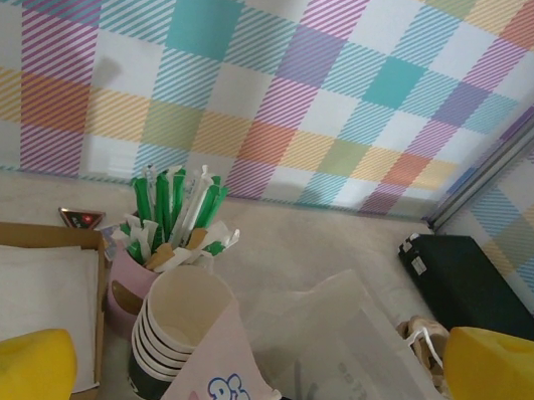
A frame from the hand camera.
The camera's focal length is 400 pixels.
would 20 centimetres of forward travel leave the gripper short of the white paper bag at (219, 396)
No
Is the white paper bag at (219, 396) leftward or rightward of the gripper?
My answer: left.
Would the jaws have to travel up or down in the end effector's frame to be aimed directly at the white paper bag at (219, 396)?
Shift down.
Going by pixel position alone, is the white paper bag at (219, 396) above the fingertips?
No.
